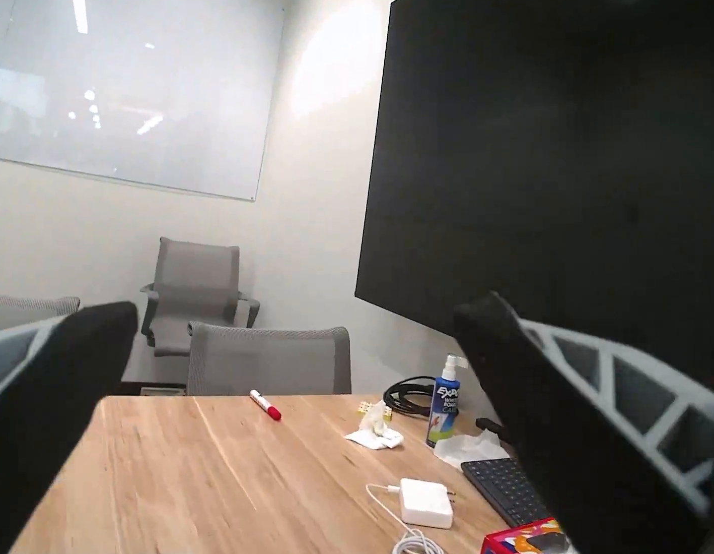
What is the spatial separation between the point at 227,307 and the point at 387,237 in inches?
58.97

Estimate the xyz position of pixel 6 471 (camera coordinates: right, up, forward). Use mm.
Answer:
(-51, -31, 66)

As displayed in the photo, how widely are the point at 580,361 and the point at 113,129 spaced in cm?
274.6

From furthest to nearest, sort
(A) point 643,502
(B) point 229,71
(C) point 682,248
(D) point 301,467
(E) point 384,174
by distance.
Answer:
1. (B) point 229,71
2. (E) point 384,174
3. (D) point 301,467
4. (C) point 682,248
5. (A) point 643,502

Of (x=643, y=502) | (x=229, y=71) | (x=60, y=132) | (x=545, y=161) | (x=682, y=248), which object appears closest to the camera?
(x=643, y=502)

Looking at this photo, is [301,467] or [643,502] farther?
[301,467]

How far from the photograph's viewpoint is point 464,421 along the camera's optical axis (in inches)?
48.78

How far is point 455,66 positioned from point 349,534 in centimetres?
105.2

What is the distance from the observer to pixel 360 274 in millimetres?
1515

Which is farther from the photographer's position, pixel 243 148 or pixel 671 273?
pixel 243 148

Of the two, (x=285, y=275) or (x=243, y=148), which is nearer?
(x=285, y=275)

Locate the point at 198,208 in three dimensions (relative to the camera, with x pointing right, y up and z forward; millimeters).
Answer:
(-880, 361, 2665)

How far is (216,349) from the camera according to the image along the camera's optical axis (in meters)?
1.16

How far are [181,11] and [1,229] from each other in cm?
153.8

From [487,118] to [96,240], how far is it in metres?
2.14

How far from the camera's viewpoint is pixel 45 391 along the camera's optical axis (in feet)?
0.24

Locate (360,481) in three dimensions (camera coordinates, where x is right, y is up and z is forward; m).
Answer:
(0.010, -0.343, 0.857)

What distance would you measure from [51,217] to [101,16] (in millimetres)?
1117

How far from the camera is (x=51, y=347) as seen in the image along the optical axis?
7.8cm

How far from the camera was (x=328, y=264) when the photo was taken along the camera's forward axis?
1986 mm

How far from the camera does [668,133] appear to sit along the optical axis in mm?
766

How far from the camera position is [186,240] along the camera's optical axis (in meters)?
2.66

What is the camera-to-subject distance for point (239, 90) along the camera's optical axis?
2.67m
